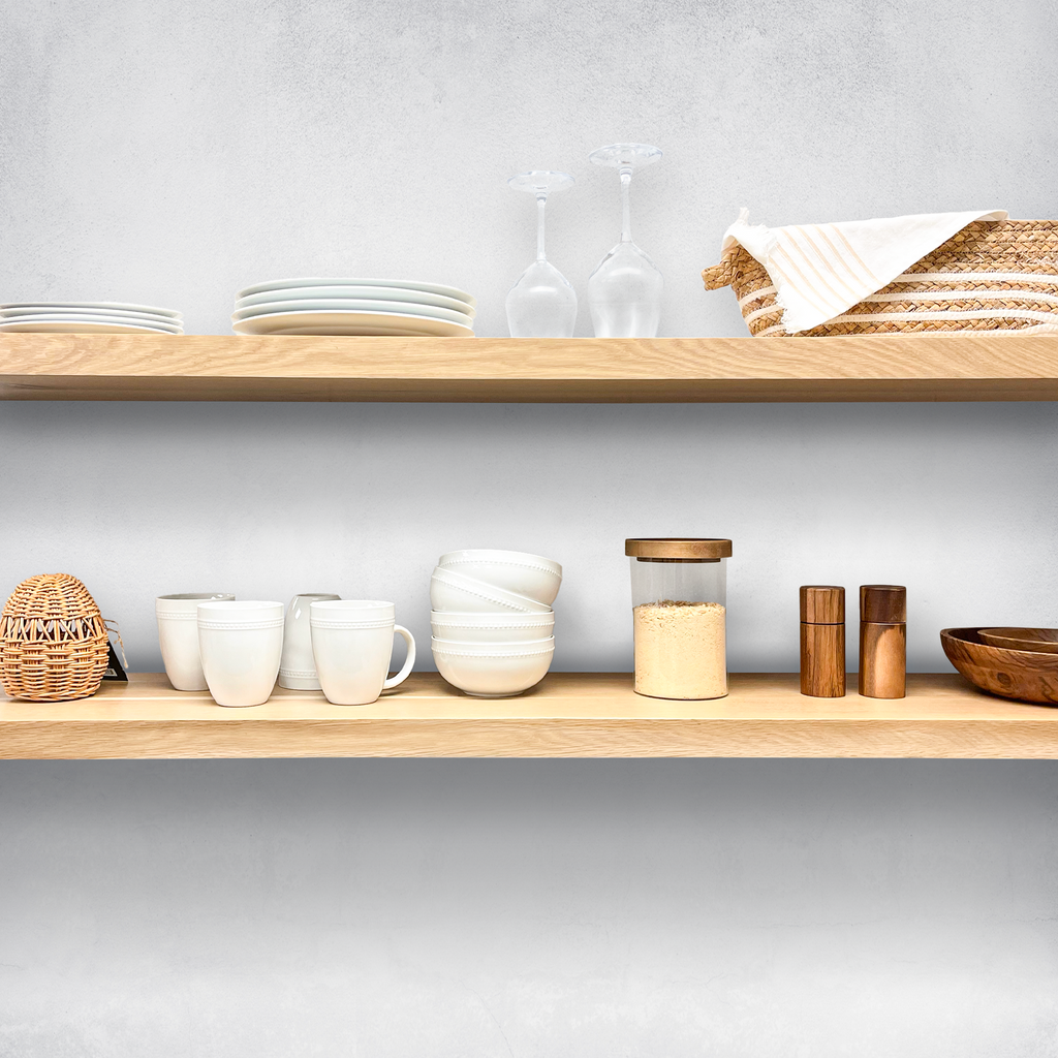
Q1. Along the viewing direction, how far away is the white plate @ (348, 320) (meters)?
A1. 1.34 m

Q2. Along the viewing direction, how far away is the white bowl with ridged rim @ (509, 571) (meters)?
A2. 1.39 m

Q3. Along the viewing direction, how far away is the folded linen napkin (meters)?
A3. 1.33 m

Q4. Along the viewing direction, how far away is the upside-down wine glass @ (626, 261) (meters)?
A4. 1.41 m

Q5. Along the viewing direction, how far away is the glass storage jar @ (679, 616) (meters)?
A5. 1.38 m

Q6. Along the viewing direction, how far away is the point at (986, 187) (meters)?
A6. 1.56 m

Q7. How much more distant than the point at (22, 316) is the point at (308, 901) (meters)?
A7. 0.22 m

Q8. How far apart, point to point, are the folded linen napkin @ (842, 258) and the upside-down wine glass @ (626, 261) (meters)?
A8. 0.24 m

